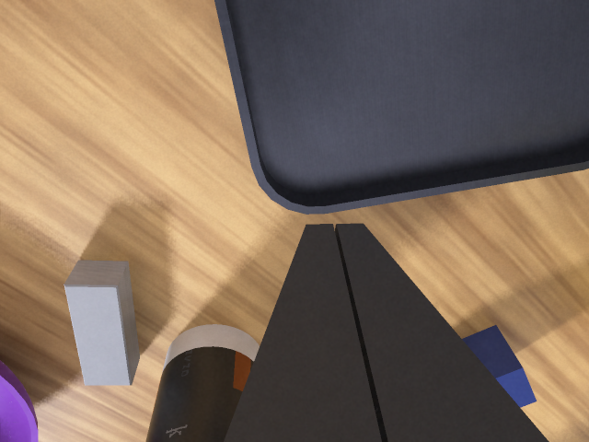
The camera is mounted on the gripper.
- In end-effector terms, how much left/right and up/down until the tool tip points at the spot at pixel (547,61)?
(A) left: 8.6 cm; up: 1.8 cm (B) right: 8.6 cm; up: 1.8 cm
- B
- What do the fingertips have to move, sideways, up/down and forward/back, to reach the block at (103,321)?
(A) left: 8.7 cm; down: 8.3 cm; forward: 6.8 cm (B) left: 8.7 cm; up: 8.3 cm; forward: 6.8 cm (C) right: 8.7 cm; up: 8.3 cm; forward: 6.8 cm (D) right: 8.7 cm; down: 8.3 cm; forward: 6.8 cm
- A
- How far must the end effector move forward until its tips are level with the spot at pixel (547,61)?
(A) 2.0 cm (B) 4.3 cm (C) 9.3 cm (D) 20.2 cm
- C
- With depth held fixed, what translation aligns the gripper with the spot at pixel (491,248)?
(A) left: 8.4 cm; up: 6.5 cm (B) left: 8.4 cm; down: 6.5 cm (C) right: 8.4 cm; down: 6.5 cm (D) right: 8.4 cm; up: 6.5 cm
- C
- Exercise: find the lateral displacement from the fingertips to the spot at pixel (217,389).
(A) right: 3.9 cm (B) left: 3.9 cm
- B
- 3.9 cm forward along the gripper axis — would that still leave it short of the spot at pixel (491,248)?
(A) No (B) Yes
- B
